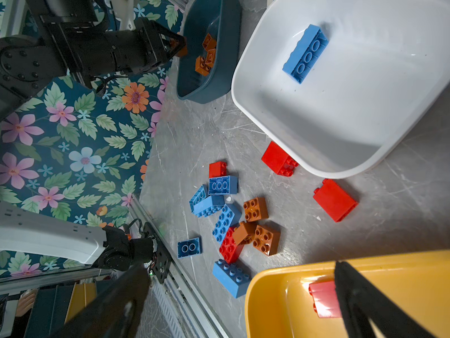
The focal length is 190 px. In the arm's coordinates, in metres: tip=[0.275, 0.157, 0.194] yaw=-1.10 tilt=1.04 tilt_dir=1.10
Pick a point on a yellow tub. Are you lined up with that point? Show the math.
Yellow tub: pixel (441, 285)
Where the gripper would land if it went straight down: (350, 245)
Offset right in the image ≈ 0.068 m
Offset up in the image ≈ -0.027 m
Image right, in the arm's axes = (cos(yaw), sin(yaw)) = (cos(-1.10), sin(-1.10)) = (0.454, -0.891)
Image up, in the arm's axes = (-sin(yaw), cos(yaw)) = (0.891, 0.454)
Move = offset right * image right + offset up * image up = 0.068 * (0.454, -0.891) + (-0.027) * (0.891, 0.454) = (0.007, -0.073) m
Goal = tip + move = (0.275, 0.157) + (0.007, -0.073) = (0.282, 0.084) m
Distance to move = sqrt(0.007^2 + (-0.073)^2) = 0.073 m
Lined up (within 0.02 m)? 0.073 >= 0.02, so no
